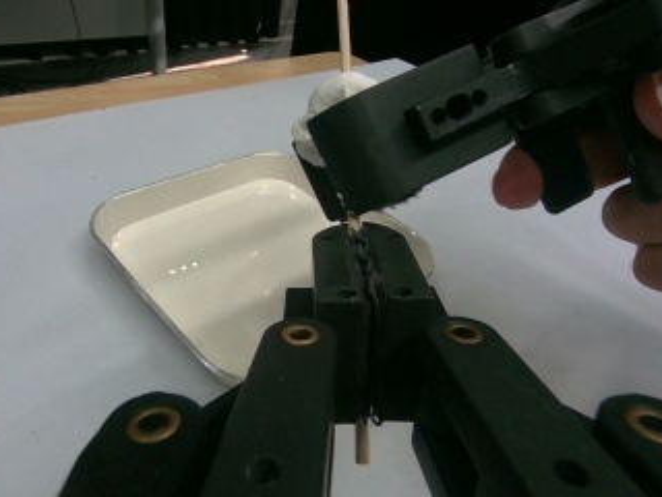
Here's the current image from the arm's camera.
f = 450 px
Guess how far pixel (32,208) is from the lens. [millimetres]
Pixel (32,208) sits about 252 millimetres away.

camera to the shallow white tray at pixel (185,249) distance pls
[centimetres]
The depth is 24.8 centimetres.

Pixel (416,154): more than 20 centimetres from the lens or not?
no

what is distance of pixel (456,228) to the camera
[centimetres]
The depth is 32.0 centimetres.

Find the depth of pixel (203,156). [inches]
Roughly 12.9 inches.

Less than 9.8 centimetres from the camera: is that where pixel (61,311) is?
no

